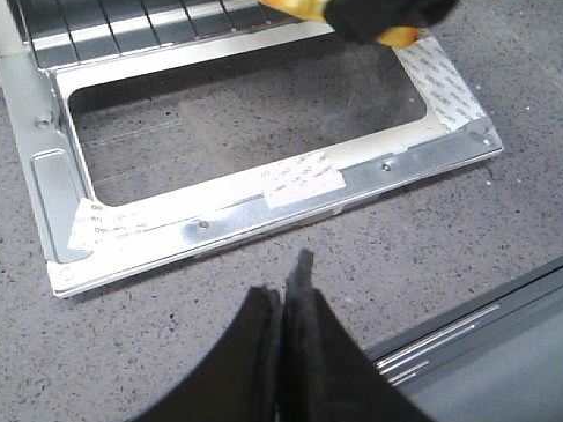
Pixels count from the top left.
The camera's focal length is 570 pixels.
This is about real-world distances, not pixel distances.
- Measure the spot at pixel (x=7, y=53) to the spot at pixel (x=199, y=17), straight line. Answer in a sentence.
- The direct distance between the spot at pixel (x=7, y=53) and the spot at pixel (x=199, y=17) works out to 12.3 cm.
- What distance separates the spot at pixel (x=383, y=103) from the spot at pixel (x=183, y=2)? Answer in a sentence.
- Measured in 3D, the distance from the spot at pixel (x=383, y=103) to the spot at pixel (x=183, y=2) is 16.0 cm.
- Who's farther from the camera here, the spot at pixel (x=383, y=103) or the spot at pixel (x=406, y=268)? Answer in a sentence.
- Comparing how far the spot at pixel (x=383, y=103) and the spot at pixel (x=406, y=268) are from the camera, the farther is the spot at pixel (x=383, y=103).
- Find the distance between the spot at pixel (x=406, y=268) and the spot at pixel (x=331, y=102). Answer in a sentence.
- The direct distance between the spot at pixel (x=406, y=268) and the spot at pixel (x=331, y=102) works out to 13.8 cm.
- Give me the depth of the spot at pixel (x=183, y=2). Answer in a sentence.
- The range from the camera to the spot at pixel (x=183, y=2) is 39.0 cm.
